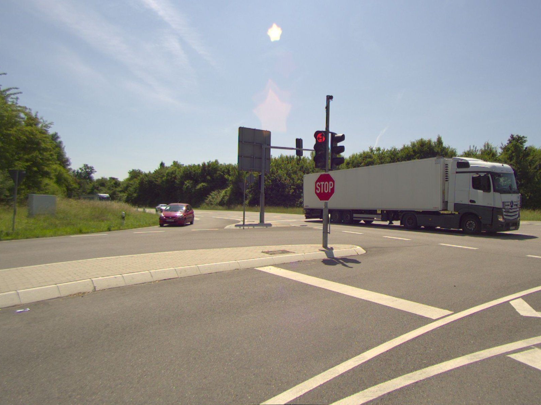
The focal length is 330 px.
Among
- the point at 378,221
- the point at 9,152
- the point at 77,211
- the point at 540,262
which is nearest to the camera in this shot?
the point at 540,262

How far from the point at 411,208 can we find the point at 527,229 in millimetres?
6042

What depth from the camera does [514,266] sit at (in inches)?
300

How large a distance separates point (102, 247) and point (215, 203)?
62.5 meters

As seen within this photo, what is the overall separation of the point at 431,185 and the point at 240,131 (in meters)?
13.2

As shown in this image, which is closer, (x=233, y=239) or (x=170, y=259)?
(x=170, y=259)

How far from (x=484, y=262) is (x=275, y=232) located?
9.00m

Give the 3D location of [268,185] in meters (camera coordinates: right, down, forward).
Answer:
(-0.21, -3.14, 62.23)

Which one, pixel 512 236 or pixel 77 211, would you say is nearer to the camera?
pixel 512 236

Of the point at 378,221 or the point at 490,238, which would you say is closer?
the point at 490,238

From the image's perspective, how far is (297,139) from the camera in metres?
26.2

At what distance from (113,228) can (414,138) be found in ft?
180

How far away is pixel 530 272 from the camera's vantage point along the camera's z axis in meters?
6.91

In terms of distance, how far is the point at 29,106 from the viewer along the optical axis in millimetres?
23549

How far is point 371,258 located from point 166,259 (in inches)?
208

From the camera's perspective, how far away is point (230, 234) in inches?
581

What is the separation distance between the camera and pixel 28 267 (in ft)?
22.9

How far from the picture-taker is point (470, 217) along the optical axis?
1636 centimetres

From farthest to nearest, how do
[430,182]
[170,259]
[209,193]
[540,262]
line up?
[209,193], [430,182], [540,262], [170,259]

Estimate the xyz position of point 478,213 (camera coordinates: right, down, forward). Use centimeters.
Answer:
(1038, 54, 1598)

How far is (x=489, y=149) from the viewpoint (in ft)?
165

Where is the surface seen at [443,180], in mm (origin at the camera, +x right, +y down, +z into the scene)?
(9421, -1157, 17550)

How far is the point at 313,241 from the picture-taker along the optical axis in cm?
1280
